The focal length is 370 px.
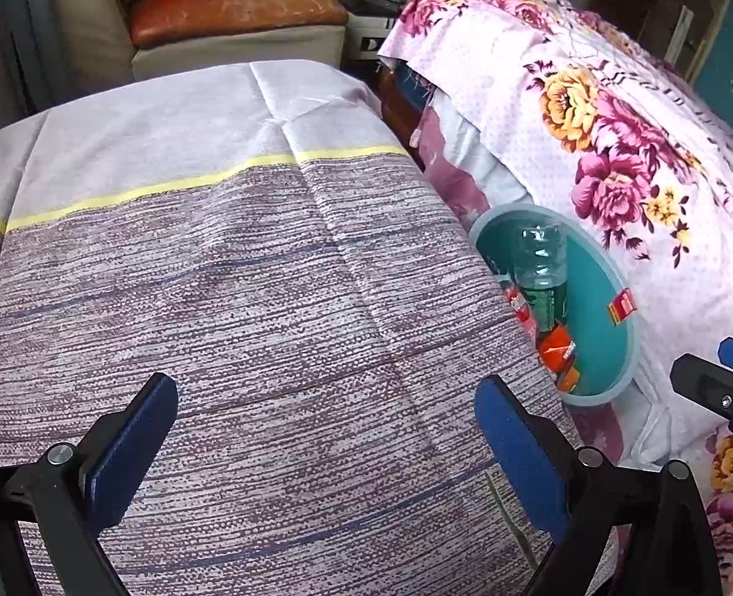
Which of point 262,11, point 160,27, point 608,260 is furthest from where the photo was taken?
point 262,11

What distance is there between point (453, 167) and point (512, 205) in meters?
0.277

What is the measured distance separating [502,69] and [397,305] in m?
0.471

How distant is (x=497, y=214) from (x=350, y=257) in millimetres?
212

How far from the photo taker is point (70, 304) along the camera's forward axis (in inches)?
7.07

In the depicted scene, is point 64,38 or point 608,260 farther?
point 64,38

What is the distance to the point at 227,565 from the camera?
0.438 feet

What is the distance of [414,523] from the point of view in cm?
16.2

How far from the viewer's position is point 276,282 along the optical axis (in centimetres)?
22.0

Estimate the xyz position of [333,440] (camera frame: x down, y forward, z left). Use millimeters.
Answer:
(72, 178, 15)

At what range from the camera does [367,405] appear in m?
0.190

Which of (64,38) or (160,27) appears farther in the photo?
(160,27)

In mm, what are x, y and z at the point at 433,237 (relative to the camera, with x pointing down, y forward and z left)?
(-44, 264, -49)

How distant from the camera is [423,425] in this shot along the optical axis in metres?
0.191

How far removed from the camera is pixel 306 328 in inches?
8.20

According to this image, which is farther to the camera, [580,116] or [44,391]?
[580,116]

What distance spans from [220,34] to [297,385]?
1003 mm

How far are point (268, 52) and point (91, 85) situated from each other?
0.522 metres

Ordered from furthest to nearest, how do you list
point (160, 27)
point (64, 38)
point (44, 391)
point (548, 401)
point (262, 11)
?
1. point (262, 11)
2. point (160, 27)
3. point (64, 38)
4. point (548, 401)
5. point (44, 391)

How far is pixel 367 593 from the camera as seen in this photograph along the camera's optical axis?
139mm

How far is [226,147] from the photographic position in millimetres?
273

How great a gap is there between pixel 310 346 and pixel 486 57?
0.549m

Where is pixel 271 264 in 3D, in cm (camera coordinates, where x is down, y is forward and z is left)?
(-2.1, 22.7, 5.9)
